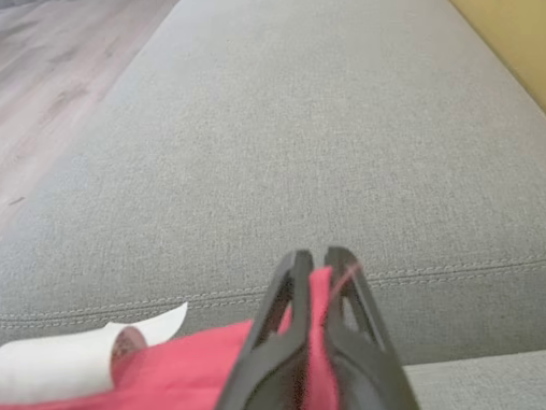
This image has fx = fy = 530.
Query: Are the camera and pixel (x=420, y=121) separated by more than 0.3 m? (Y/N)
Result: Y
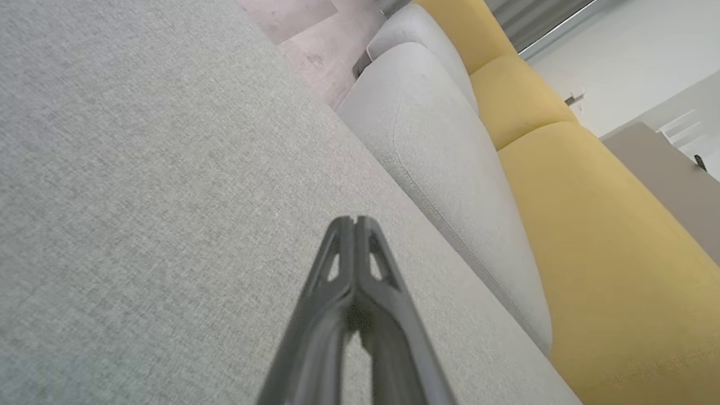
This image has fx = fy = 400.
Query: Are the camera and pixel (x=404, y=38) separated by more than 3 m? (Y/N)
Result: N
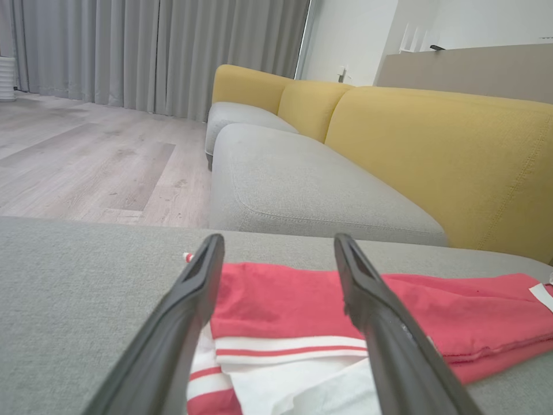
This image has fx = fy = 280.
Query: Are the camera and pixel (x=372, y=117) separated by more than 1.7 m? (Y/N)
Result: N
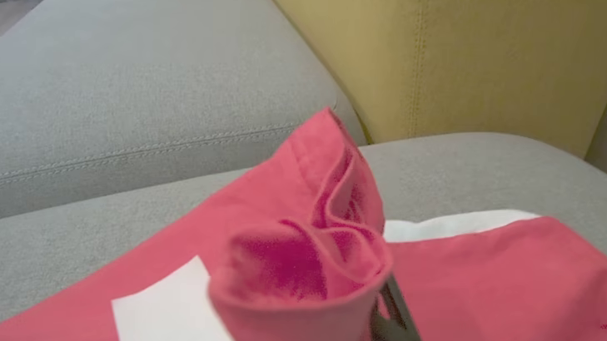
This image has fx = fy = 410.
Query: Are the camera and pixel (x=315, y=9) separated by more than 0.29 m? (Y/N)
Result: Y
